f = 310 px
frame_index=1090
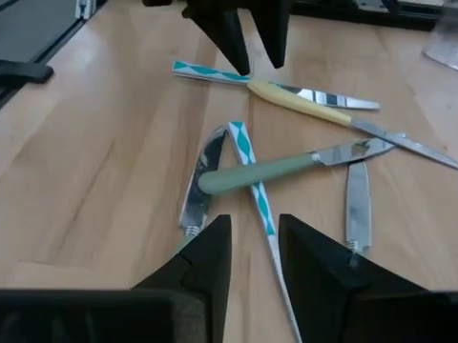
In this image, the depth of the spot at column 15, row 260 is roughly one hundred eighty-one millimetres.
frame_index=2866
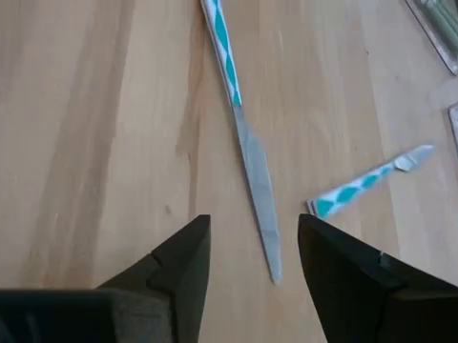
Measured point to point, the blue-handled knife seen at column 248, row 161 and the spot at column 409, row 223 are one hundred seventy-six millimetres apart.
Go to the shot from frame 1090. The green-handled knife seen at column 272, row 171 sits two hundred thirty-three millimetres from the camera.
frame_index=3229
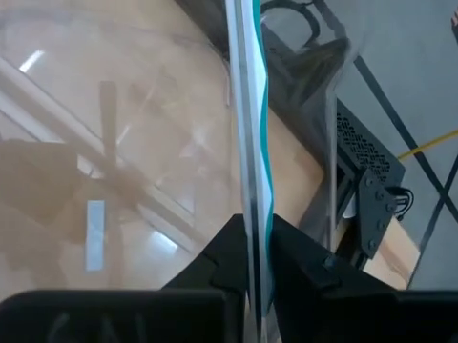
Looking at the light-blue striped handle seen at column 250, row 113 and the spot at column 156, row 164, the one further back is the spot at column 156, row 164.
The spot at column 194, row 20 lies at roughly two hundred eight millimetres from the camera.
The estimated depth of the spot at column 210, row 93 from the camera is two hundred fifteen millimetres.
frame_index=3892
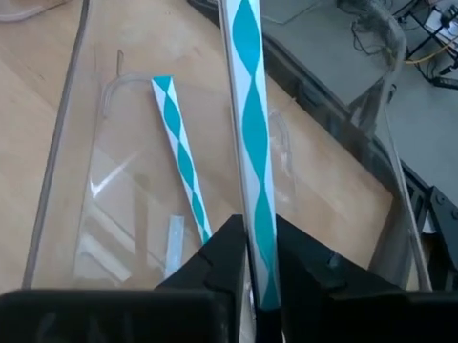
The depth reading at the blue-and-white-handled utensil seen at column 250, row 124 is seventy-seven millimetres.
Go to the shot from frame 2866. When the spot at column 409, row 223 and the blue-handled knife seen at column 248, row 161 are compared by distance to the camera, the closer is the blue-handled knife seen at column 248, row 161.
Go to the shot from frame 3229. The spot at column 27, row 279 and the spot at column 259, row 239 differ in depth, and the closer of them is the spot at column 259, row 239.
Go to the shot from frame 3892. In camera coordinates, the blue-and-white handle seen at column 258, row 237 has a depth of eighty-two millimetres.
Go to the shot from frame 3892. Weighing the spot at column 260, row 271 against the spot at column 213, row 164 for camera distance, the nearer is the spot at column 260, row 271.
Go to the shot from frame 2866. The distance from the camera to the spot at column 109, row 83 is one hundred fifty-nine millimetres.
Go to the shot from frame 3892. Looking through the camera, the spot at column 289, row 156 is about two hundred fifty millimetres away.
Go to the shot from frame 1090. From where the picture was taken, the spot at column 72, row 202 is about two hundred fourteen millimetres away.
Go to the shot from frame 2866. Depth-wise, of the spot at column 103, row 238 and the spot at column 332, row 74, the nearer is the spot at column 103, row 238.
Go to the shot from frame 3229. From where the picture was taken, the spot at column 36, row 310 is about thirty-five millimetres away.
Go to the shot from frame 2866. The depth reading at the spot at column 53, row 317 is thirty-five millimetres.
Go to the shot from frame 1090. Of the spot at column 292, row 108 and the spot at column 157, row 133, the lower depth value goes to the spot at column 157, row 133.
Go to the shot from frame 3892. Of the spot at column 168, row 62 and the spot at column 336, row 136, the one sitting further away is the spot at column 336, row 136.
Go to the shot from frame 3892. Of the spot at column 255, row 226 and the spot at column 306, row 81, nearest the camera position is the spot at column 255, row 226.
